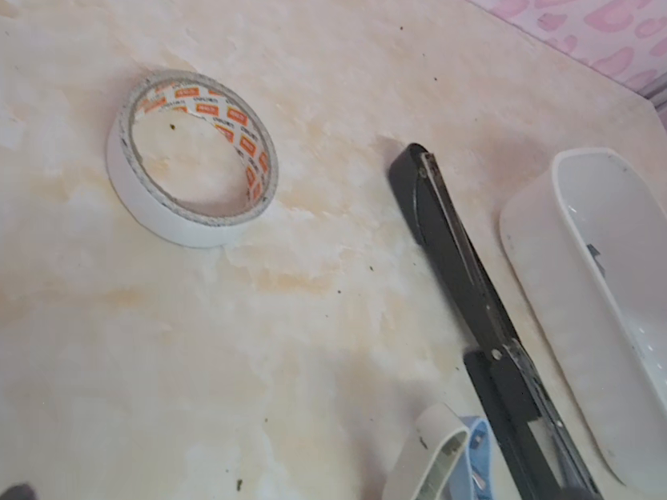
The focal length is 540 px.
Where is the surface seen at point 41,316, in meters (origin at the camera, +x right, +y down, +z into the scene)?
(-0.126, 0.026, 0.225)

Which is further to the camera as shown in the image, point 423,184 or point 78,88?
point 423,184

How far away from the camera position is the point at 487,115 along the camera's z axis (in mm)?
521

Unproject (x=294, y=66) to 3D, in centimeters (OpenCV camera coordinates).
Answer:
(-3.0, -12.7, 38.5)

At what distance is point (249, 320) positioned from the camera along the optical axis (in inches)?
11.21

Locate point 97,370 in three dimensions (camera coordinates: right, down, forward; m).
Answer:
(-0.104, 0.049, 0.231)

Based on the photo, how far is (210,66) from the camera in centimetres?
33.6

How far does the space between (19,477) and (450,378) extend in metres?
0.248

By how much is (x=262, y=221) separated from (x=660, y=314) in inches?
15.03

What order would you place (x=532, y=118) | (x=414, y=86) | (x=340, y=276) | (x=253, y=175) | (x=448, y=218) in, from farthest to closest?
(x=532, y=118) → (x=414, y=86) → (x=448, y=218) → (x=340, y=276) → (x=253, y=175)

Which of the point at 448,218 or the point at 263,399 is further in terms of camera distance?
the point at 448,218

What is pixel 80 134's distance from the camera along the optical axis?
0.266 m

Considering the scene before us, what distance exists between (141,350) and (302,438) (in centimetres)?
9.2

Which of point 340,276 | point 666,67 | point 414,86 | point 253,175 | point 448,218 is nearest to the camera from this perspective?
point 253,175

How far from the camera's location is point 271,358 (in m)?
0.285

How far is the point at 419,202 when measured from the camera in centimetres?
38.1

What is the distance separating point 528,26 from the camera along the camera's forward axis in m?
0.704

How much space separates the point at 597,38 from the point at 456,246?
1.751ft

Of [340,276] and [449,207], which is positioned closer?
[340,276]

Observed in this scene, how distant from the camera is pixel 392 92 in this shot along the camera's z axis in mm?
444

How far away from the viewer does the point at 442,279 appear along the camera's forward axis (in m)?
0.390

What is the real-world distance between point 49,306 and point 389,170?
24.7 centimetres

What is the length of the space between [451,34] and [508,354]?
0.327 meters
